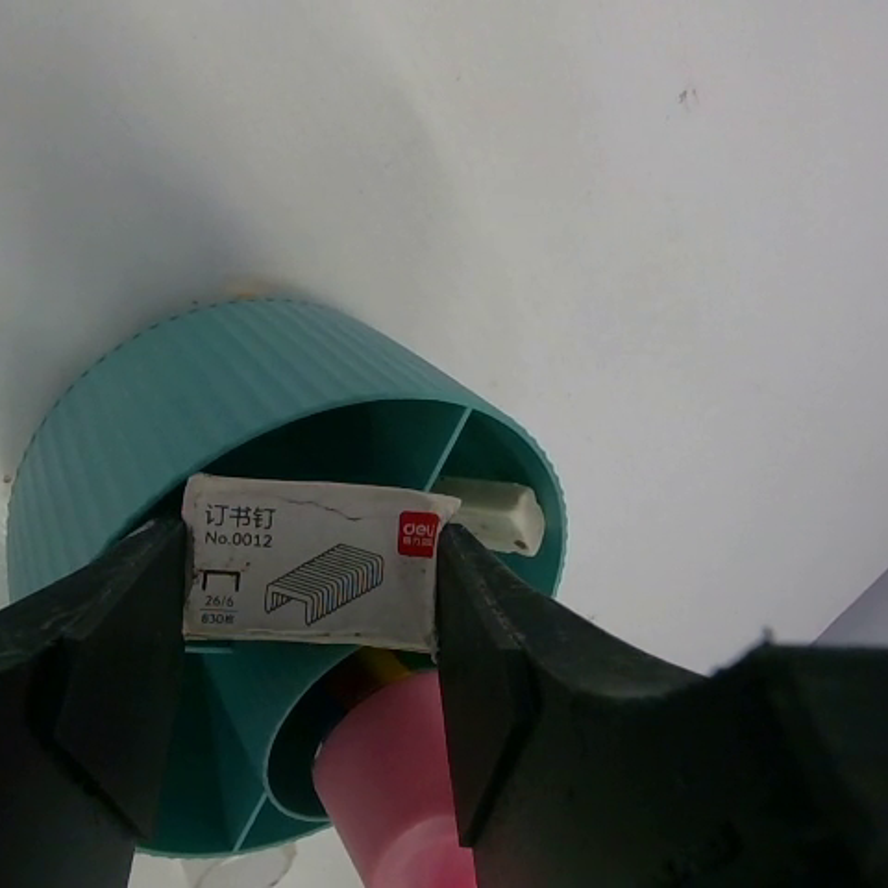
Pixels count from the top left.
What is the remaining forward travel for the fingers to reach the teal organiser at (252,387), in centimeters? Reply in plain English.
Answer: Along the tool axis, the teal organiser at (252,387) sits beyond the tool tip by 3.1 centimeters.
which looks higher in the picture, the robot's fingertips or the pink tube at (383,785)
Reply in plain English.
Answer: In the picture, the robot's fingertips appear higher than the pink tube at (383,785).
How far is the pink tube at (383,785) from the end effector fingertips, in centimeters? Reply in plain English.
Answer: Measured from the fingertips, the pink tube at (383,785) is 5.1 centimeters away.
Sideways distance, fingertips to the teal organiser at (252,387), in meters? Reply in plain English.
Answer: With respect to the gripper tips, the lateral displacement of the teal organiser at (252,387) is 0.014 meters to the left.
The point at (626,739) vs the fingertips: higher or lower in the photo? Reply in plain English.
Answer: The point at (626,739) is lower in the photo.
